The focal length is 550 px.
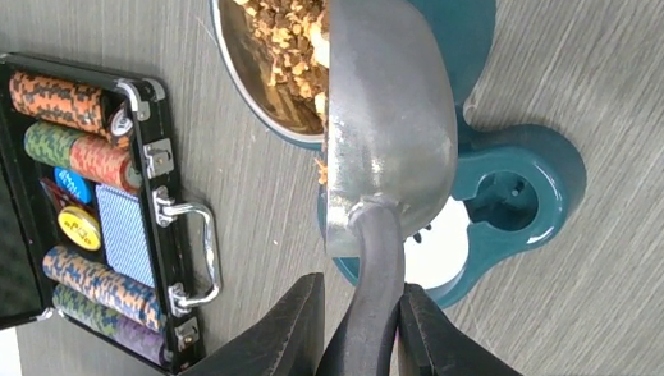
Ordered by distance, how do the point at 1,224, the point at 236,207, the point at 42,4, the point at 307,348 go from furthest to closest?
the point at 1,224 → the point at 42,4 → the point at 236,207 → the point at 307,348

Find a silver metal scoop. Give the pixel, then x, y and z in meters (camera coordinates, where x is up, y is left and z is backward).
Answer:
(388, 113), at (0.020, -0.016, -0.152)

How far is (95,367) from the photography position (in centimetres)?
74.2

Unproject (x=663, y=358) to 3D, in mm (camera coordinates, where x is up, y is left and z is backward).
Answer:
(-98, -191, -299)

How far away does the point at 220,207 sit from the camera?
0.478 metres

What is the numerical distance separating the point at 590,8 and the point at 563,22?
0.54 inches

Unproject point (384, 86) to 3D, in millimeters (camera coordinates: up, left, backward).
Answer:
(28, -15, -153)

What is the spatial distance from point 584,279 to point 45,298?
0.590 meters

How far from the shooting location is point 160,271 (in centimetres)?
49.6

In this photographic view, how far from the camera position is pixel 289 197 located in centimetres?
42.7

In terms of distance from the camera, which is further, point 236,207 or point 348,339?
point 236,207

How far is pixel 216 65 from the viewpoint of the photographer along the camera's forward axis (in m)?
0.425

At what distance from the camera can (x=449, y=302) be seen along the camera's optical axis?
32.8cm

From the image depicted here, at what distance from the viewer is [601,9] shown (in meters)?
0.264

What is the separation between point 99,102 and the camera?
1.527 feet

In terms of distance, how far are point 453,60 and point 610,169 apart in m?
0.101

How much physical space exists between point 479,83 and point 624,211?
0.106 meters

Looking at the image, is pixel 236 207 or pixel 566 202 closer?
pixel 566 202

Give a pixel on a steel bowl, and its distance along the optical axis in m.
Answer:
(232,49), 0.337 m

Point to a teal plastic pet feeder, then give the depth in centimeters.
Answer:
(470, 10), 28.1 centimeters
